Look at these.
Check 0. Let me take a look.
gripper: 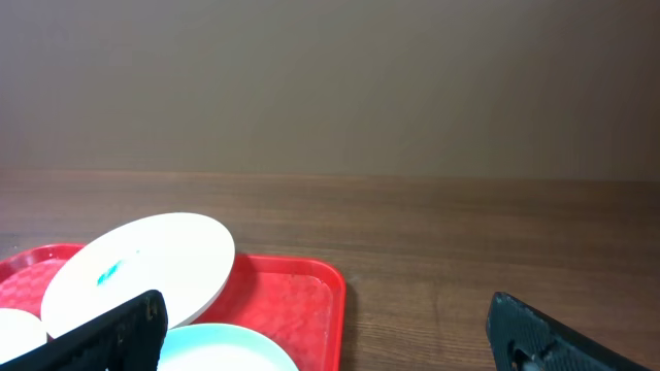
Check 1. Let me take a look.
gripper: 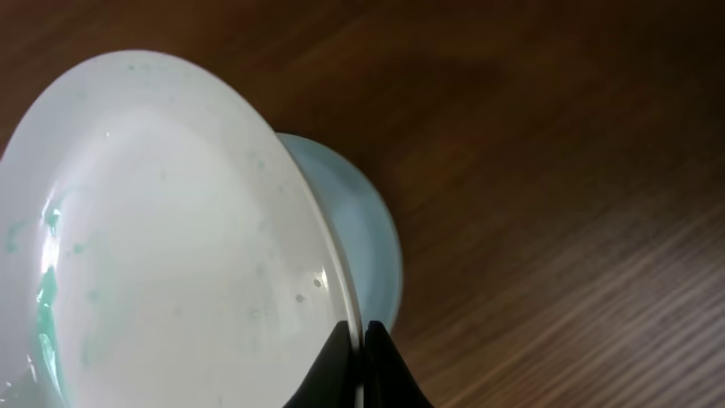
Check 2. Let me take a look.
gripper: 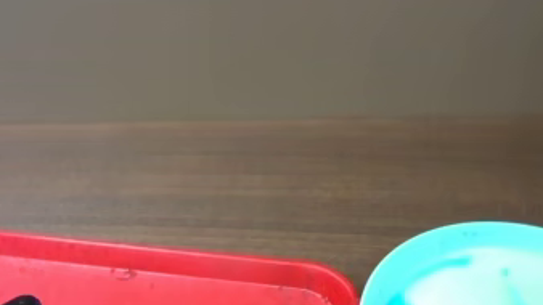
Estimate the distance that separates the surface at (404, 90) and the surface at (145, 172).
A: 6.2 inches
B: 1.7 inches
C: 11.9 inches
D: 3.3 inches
C
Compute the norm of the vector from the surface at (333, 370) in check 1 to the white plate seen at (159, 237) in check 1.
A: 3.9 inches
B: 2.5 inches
A
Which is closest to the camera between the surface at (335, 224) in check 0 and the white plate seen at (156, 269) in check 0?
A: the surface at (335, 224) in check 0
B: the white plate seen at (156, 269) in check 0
B
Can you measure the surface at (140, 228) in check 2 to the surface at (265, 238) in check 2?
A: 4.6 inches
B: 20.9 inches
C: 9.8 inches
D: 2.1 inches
A
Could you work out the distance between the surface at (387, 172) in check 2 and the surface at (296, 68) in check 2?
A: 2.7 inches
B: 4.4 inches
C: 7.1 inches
C
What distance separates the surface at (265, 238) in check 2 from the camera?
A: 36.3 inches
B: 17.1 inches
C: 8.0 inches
B
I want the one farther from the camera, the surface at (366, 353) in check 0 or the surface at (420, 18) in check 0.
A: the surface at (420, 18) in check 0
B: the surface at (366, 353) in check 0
A
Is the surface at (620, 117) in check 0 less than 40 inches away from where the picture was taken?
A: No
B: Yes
B
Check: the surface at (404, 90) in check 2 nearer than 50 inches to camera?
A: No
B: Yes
B
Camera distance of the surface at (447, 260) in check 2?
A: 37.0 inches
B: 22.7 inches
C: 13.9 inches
C
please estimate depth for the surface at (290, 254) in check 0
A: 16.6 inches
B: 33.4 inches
A
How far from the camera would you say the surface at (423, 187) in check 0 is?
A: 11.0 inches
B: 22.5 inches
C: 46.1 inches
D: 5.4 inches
B
